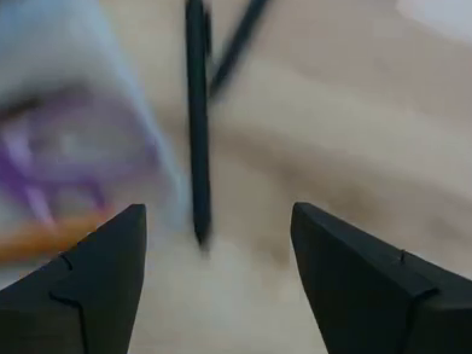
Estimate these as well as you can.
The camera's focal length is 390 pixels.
(1) how far left or right do the fingers have to go to be in line with the black pen at x=196, y=112
In meters, please.
Solution: Left by 0.009 m.
(2) Along the viewing direction, how far away is the black pen at x=196, y=112?
(A) 0.214 m
(B) 0.114 m
Solution: (A)
